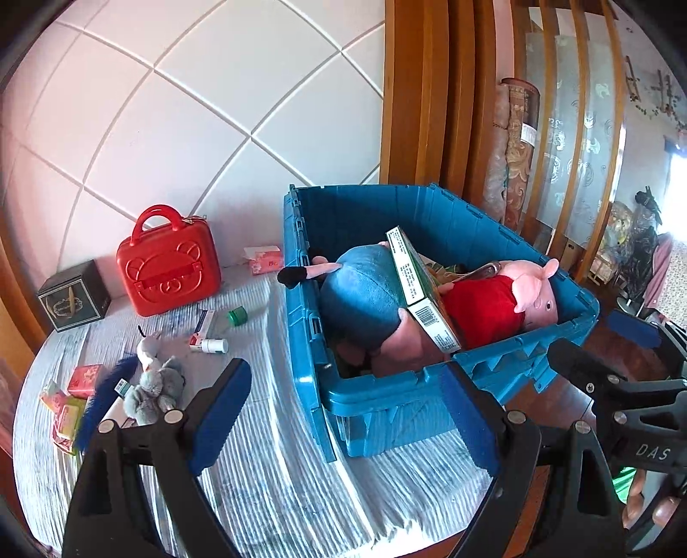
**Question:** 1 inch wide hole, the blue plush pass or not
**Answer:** No

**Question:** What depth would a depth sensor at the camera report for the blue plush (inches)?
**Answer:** 9.9 inches

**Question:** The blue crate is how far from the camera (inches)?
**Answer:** 26.2 inches

